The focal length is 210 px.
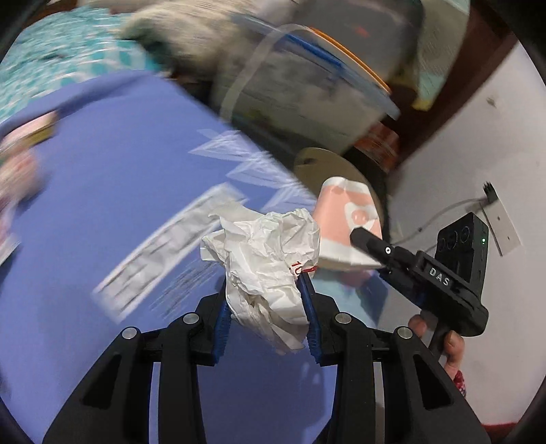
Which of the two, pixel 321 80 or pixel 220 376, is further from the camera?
pixel 321 80

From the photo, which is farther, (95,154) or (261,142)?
(261,142)

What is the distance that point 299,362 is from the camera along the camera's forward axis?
0.535 ft

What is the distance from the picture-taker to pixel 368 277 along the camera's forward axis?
255mm

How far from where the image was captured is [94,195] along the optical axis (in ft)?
0.520

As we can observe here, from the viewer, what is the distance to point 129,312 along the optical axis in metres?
0.127

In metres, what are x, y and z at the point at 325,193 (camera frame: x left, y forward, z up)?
(-0.058, 0.203, 0.037)

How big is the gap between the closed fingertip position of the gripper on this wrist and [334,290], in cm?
12.1

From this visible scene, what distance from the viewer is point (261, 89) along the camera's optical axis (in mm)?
430

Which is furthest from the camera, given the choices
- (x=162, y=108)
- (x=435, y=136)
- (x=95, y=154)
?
(x=435, y=136)

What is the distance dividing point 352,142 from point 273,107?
0.748 feet

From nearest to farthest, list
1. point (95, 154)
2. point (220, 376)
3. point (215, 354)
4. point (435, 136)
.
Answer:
point (215, 354)
point (220, 376)
point (95, 154)
point (435, 136)

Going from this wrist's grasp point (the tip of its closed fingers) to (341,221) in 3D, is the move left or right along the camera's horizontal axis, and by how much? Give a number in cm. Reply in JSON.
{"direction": "right", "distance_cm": 7.1}

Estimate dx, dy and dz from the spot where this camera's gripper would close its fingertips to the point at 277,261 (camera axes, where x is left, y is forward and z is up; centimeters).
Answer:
(-0.5, -3.0, 1.9)

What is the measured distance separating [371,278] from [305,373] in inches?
6.26

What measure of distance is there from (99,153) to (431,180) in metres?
1.239

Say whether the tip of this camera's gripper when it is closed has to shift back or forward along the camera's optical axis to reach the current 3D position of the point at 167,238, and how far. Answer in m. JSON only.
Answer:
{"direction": "forward", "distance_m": 0.043}

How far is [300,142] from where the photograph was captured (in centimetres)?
52.1

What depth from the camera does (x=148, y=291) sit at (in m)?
0.143

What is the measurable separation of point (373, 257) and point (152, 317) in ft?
0.666

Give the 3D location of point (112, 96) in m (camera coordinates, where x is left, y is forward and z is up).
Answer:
(0.283, 0.244, 0.244)

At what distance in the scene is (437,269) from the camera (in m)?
0.143

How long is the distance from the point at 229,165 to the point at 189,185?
6.4 centimetres

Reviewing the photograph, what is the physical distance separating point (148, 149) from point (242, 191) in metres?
0.134

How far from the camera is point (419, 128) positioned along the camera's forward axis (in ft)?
2.900

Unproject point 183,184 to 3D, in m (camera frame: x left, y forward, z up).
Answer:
(0.092, 0.212, 0.050)
